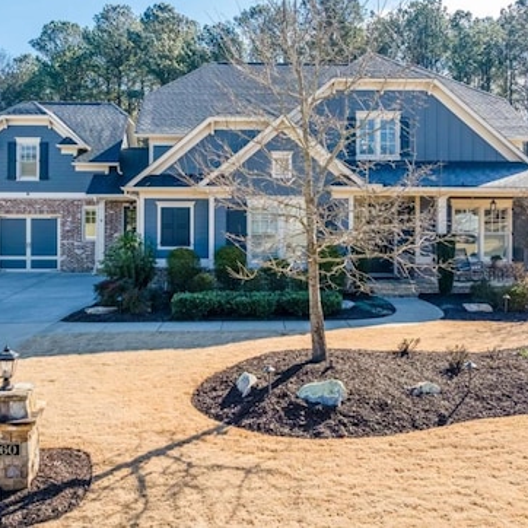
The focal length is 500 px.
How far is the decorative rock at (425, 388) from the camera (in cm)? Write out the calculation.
Edges: (409, 390), (441, 387)
Physical size ≈ 38.3 cm
Apparent size = √((441 − 409)² + (390 − 387)²) = 32 px
Depth = focal length × physical size / apparent size = 500 × 38.3 / 32 = 598.4 cm
